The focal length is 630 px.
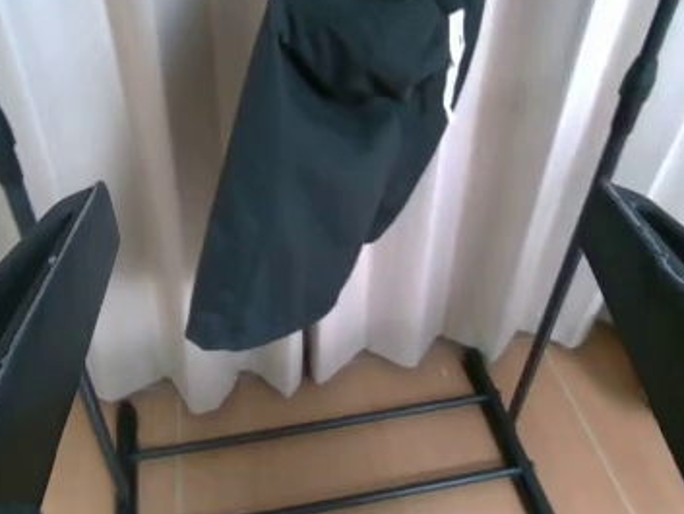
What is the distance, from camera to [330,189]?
0.547 metres

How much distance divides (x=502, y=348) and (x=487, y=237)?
343mm

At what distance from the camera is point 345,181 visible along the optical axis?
0.557 meters

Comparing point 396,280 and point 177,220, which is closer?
point 177,220

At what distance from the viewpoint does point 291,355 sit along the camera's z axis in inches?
49.96

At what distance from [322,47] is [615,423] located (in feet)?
3.838

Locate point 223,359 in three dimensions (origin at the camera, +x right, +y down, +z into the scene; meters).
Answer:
(-0.235, 0.202, 1.251)

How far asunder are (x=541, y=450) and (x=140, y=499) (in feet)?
2.593

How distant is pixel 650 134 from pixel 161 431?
1.066 meters

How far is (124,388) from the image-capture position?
131.4 centimetres

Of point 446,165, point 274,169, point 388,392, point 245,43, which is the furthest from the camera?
point 388,392

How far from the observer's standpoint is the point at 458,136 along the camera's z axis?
3.288ft

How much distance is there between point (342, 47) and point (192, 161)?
0.487m

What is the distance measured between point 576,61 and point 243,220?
63.7 centimetres

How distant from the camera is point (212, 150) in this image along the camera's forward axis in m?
0.923

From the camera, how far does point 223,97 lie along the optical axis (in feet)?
2.851

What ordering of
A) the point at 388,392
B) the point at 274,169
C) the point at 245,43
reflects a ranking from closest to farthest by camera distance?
1. the point at 274,169
2. the point at 245,43
3. the point at 388,392

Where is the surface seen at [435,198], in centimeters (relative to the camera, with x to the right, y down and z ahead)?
(15.1, -9.7, 104.8)

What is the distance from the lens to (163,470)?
123.8 cm

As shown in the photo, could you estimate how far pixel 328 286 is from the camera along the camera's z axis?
61.9 cm

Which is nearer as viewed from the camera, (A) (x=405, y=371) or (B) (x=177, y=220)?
(B) (x=177, y=220)

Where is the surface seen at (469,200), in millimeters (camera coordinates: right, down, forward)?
(228, -102, 1151)

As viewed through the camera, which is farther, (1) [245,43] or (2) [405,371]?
(2) [405,371]
